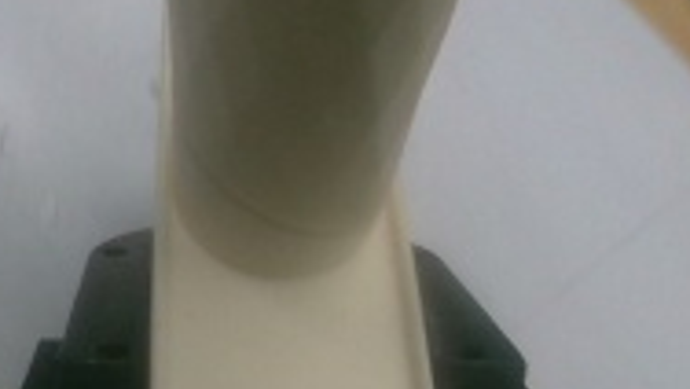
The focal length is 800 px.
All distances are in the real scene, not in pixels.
Distance of pixel x=262, y=244 relative to pixel x=519, y=299?
Answer:
0.161 meters
Using depth, how far is pixel x=581, y=137 from pixel x=247, y=354?
Answer:
0.237 meters
Given pixel x=581, y=137 and pixel x=247, y=354, return the one farther from the camera.
Answer:
Pixel x=581, y=137
Compared to pixel x=262, y=244, how much farther from the lens is pixel x=574, y=357?
Answer:
0.146 meters
Pixel x=16, y=299 closer than pixel x=519, y=299? Return a boolean.
Answer:
True
is pixel x=398, y=218 further away than 0.2 meters from cam
Return a boolean.
Answer:
False
